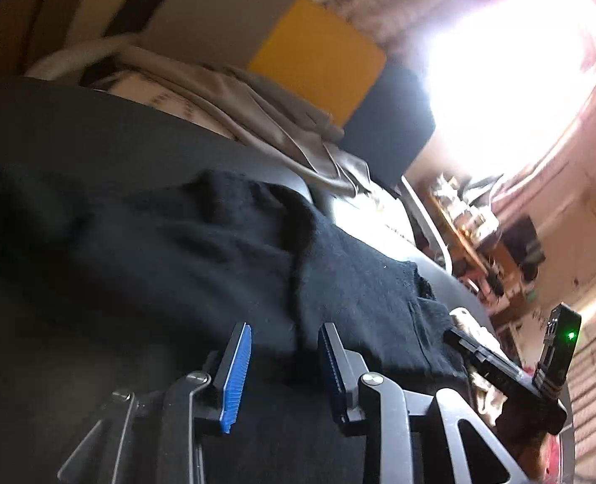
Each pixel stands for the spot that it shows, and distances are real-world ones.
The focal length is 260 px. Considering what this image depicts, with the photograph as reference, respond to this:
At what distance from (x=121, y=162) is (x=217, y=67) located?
0.591m

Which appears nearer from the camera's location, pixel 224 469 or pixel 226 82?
pixel 224 469

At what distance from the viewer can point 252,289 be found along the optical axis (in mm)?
181

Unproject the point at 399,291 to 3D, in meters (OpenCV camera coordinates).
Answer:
(0.130, 0.061, 0.307)

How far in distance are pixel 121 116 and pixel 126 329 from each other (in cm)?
25.5

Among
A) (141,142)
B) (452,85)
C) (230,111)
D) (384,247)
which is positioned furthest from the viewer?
(452,85)

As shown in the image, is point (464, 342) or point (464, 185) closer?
point (464, 342)

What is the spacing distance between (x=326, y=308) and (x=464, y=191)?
1663 mm

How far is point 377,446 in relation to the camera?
0.150ft

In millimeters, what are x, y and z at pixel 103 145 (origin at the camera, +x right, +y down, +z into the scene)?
(-189, -99, 187)

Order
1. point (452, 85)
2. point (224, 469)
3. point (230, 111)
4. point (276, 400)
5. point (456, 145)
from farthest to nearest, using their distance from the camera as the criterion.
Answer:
point (456, 145), point (452, 85), point (230, 111), point (276, 400), point (224, 469)

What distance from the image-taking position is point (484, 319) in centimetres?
66.3

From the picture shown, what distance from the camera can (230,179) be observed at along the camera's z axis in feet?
0.792

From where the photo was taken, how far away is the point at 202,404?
0.208ft

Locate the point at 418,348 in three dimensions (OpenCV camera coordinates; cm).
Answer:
(14.1, 12.0, 25.6)

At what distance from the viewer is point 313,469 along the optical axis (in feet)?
0.387

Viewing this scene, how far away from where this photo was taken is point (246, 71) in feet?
2.028

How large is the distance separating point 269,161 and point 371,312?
0.250 meters

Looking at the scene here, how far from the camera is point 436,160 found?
50.04 inches

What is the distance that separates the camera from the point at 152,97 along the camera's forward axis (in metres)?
0.431

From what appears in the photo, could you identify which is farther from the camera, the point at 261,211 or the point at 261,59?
the point at 261,59

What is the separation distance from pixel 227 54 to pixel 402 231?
79.8cm

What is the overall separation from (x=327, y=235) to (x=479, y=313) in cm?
72.9
